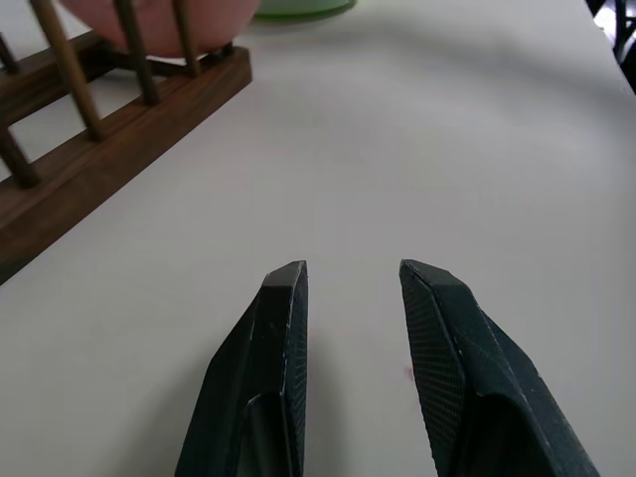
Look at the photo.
closest to lens, pixel (563, 434) or pixel (366, 452):
Pixel (563, 434).
farther item, pixel (95, 146) vs pixel (466, 311):
Pixel (95, 146).
farther-by pixel (209, 49) vs pixel (297, 460):
168 millimeters.
distance camera to pixel (468, 303):
71 millimeters.
distance pixel (466, 311) to pixel (563, 434):
23 millimeters.
point-to-point distance pixel (209, 49)–pixel (95, 146):
101 millimeters.
pixel (297, 460) distance from pixel (366, 452):
38 millimeters.
